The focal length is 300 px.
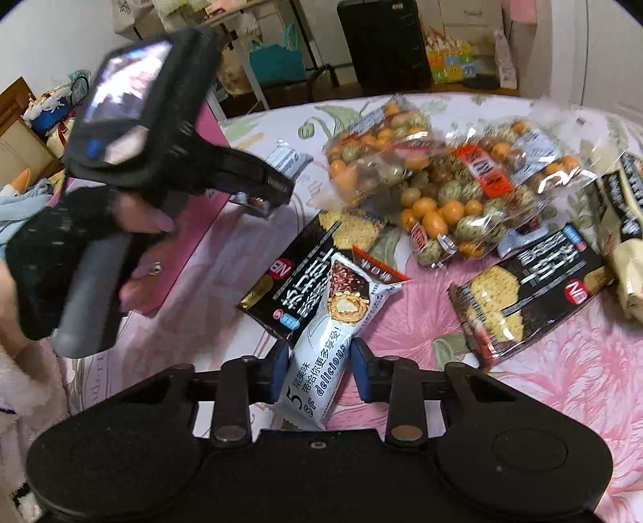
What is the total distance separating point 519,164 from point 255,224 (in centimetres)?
23.4

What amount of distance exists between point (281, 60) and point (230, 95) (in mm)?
369

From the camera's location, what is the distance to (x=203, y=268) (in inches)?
10.71

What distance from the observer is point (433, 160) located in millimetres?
185

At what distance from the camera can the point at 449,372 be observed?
3.33 inches

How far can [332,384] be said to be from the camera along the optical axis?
136 millimetres

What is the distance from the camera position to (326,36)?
120.4 centimetres

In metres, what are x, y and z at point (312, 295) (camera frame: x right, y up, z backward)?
(-0.004, -0.011, -0.199)

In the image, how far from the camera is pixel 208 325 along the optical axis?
230 millimetres

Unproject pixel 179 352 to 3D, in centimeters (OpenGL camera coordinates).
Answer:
(-11.4, -5.9, -22.3)

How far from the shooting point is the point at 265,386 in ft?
0.30

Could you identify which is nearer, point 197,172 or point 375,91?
point 197,172

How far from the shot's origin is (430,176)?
202 millimetres

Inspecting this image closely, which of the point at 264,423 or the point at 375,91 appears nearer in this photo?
the point at 264,423

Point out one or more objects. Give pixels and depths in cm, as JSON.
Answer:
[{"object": "flowered tablecloth", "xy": [563, 382], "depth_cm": 12.4}, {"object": "pink box", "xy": [201, 225], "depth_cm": 29.7}, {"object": "black cracker packet", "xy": [297, 261], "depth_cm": 22.0}]

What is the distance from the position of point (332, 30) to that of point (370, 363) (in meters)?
1.71

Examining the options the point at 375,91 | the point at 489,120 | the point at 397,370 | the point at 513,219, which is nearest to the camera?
the point at 397,370

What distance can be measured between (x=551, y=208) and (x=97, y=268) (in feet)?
0.97
